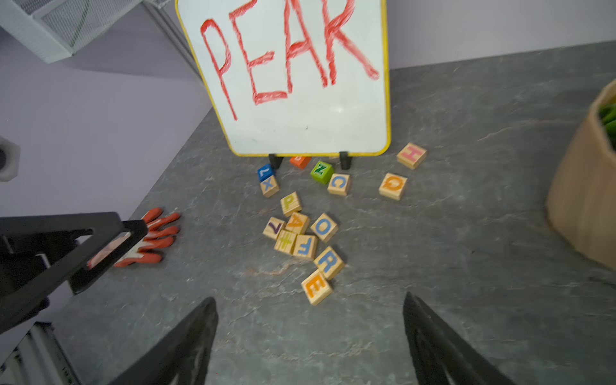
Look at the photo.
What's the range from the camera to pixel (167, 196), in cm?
Around 55.7 centimetres.
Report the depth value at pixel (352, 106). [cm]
It's about 32.0 centimetres away.
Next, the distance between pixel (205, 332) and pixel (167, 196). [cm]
About 57.3 centimetres, straight-line.
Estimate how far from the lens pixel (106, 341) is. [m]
Its depth is about 0.385 metres.
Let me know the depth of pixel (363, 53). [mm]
The camera is 282 millimetres from pixel (363, 53).
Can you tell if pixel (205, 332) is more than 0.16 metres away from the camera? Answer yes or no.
no
